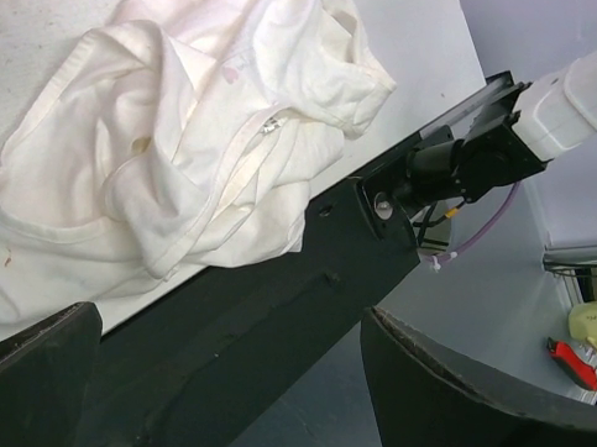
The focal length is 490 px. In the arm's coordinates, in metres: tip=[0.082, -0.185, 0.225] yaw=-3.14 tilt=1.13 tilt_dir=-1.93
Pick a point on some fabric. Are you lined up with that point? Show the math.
Fabric: at (171, 150)
Where the gripper would land if lowered straight down: (45, 316)
Error right in the image ≈ 0.036 m
Error up in the image ≈ 0.093 m
Image right, in the arm's axes = (cos(yaw), sin(yaw)) = (cos(-3.14), sin(-3.14)) = (-1.000, -0.002)
Image up, in the arm's axes = (-sin(yaw), cos(yaw)) = (0.002, -1.000)
Move = error right × image right + error up × image up = 0.036 × (-1.000, -0.002) + 0.093 × (0.002, -1.000) = (-0.036, -0.093) m
Goal = tip + move = (0.082, -0.185) + (-0.036, -0.093) = (0.046, -0.278) m
Length of the move = √((-0.036)² + (-0.093)²) = 0.100 m
Lined up (within 0.02 m)? 0.100 ≥ 0.02, so no
